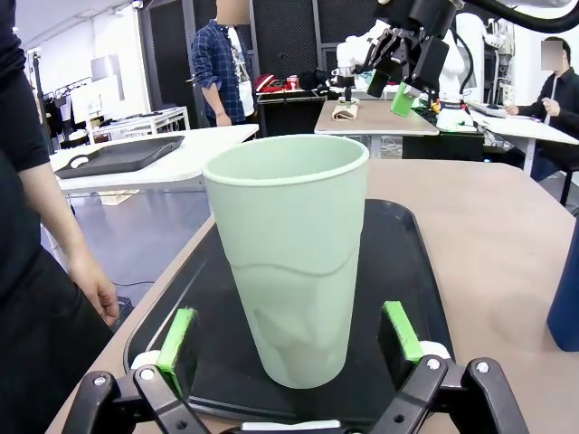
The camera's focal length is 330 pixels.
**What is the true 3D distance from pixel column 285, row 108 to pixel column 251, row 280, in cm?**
Just about 462.5 cm.

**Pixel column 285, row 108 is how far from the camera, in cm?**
Depth: 448.2 cm.

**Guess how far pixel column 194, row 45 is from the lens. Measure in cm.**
Close to 172.0 cm.

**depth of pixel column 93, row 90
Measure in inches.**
133.1 in or so.

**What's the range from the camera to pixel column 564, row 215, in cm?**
I'd say 39.9 cm.

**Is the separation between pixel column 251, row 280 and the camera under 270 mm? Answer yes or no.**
yes

